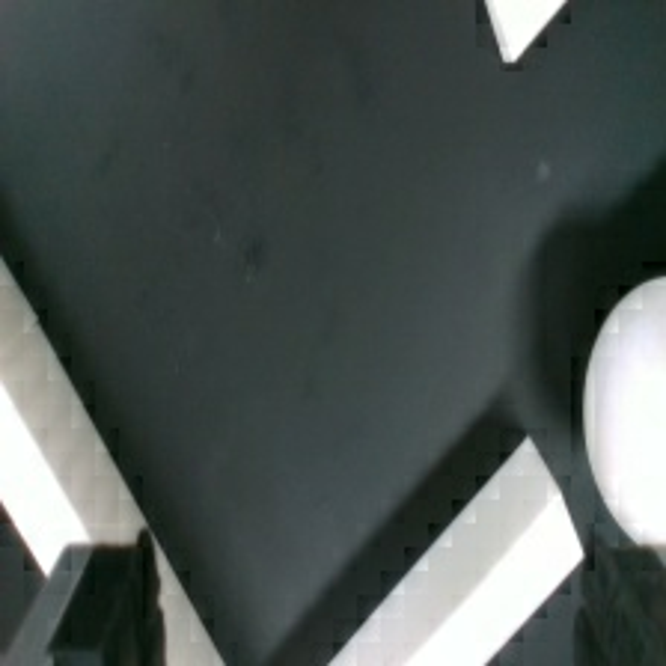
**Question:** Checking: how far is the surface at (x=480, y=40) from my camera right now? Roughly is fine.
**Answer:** Its depth is about 0.18 m.

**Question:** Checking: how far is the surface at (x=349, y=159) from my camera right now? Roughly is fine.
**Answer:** Its depth is about 0.19 m.

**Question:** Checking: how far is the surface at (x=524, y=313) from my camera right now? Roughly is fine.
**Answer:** Its depth is about 0.20 m.

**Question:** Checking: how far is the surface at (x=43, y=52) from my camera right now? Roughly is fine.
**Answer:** Its depth is about 0.18 m.

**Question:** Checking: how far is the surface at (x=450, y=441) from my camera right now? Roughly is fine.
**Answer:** Its depth is about 0.21 m.

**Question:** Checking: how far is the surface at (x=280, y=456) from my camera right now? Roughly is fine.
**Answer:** Its depth is about 0.21 m.

